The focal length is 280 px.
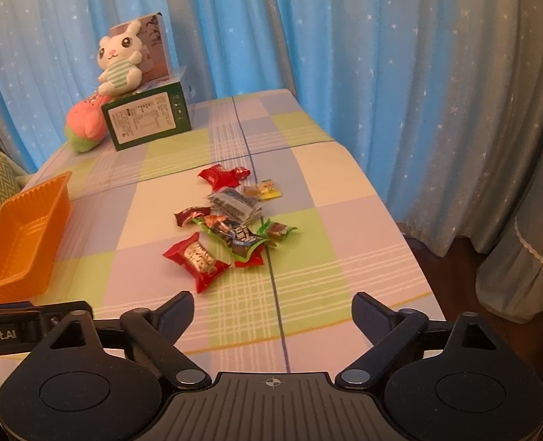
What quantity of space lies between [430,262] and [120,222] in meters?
1.28

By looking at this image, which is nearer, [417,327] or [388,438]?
[388,438]

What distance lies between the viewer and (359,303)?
0.12 metres

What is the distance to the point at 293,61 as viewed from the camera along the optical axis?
0.78 meters

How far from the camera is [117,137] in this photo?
1.940 ft

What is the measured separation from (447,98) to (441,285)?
0.80 metres

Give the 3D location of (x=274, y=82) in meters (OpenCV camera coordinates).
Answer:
(0.010, -0.447, 0.838)

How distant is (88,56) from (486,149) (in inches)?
58.23

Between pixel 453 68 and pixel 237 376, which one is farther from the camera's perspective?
pixel 453 68

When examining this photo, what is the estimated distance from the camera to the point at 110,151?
618 millimetres

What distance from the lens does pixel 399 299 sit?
0.883 feet

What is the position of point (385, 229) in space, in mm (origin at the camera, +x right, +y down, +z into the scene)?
(148, 11, 345)

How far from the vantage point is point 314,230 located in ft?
1.18

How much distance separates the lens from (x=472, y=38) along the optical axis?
23.36 inches

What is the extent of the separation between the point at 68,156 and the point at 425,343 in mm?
898

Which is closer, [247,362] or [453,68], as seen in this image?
[247,362]

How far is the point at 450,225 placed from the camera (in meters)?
1.06

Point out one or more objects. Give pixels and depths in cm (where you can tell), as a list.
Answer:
- red packet (198,259): 30.1 cm
- green box (148,118): 58.3 cm
- plush rabbit (119,63): 51.2 cm
- empty orange tray (20,239)
